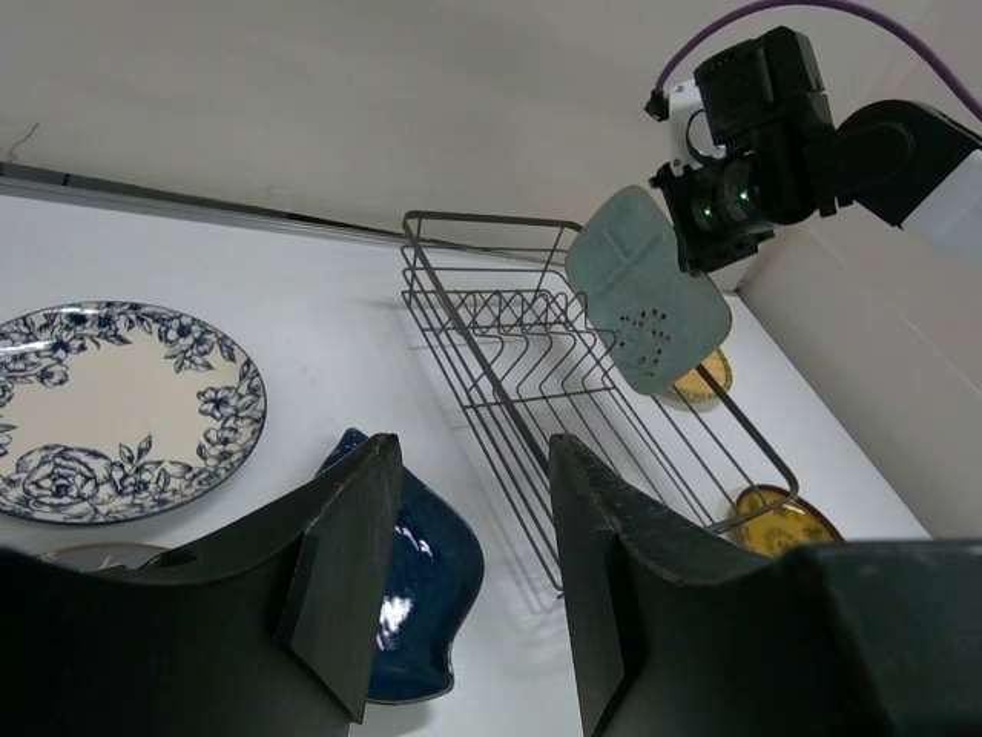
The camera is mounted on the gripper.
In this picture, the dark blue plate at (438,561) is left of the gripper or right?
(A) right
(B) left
(B) left
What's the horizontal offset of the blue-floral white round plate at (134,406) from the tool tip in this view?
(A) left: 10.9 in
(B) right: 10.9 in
(A) left: 10.9 in
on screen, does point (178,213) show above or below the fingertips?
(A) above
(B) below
(A) above
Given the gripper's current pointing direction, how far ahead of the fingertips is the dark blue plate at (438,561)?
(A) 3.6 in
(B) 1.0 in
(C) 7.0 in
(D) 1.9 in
(A) 3.6 in
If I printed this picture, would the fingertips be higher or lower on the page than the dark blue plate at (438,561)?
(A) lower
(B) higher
(B) higher
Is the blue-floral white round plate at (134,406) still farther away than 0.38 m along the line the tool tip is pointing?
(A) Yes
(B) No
(B) No
